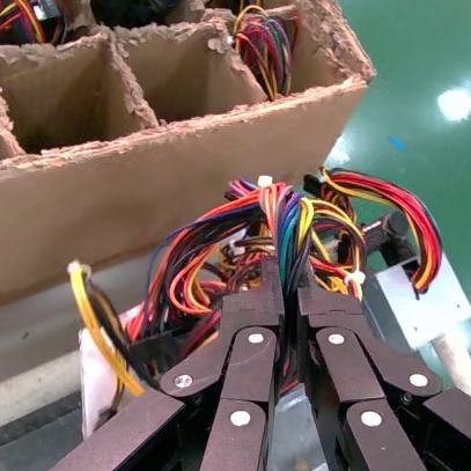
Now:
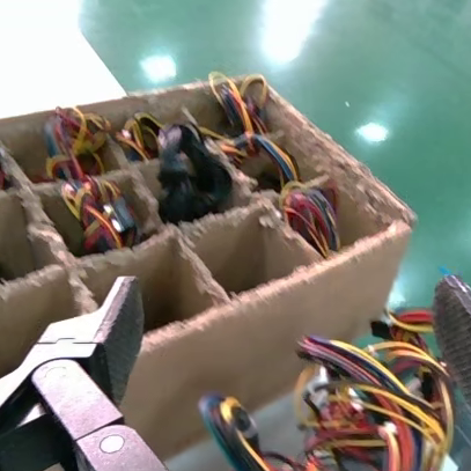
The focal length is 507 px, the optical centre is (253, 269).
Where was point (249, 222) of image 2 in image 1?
[195, 42]
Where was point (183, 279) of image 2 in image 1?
[111, 92]
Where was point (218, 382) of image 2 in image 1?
[135, 210]
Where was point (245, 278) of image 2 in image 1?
[184, 105]
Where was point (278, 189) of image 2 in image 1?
[235, 10]
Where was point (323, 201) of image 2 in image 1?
[281, 35]
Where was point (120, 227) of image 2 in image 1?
[43, 16]
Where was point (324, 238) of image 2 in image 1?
[274, 77]
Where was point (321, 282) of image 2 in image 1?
[260, 125]
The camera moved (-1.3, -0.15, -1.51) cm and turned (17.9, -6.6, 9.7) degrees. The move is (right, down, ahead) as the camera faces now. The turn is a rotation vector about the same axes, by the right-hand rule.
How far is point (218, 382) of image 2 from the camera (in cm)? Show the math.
Same point in image 1: (135, 210)
Lens distortion: small
With the camera's turn undone = (135, 210) rotated by (-17.9, 6.6, -9.7) degrees = (199, 385)
Disparity in x = 199 - 218 = -19 px
Pixels from centre = 199 - 253 = -54 px
Depth = (focal length * move right - pixels from centre * move ahead) / disparity = (507 * (-1.3) - (-54) * (-1.51)) / (-19) = (-659.1 - 81.54) / (-19) = -740.64 / (-19) = 39.0 cm
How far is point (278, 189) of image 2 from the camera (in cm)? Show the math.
Same point in image 1: (235, 10)
Lens distortion: small
With the camera's turn undone = (235, 10) rotated by (-17.9, 6.6, -9.7) degrees = (266, 188)
Disparity in x = 266 - 278 = -12 px
Pixels from centre = 266 - 253 = 13 px
Depth = (focal length * move right - pixels from centre * move ahead) / disparity = (507 * (-1.3) - 13 * (-1.51)) / (-12) = (-659.1 - (-19.63)) / (-12) = -639.47 / (-12) = 53.3 cm
